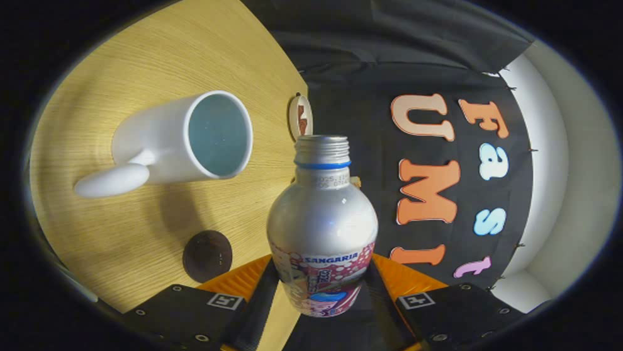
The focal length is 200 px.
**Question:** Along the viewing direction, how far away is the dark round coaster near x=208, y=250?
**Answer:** Estimated at 24.8 cm.

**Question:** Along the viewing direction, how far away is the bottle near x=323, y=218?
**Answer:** Estimated at 9.8 cm.

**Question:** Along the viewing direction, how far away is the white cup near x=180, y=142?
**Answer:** Estimated at 9.8 cm.

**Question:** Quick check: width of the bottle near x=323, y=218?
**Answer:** Around 6.2 cm, I'd say.

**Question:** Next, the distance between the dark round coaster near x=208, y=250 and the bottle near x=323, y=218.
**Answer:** Roughly 24.0 cm in a straight line.

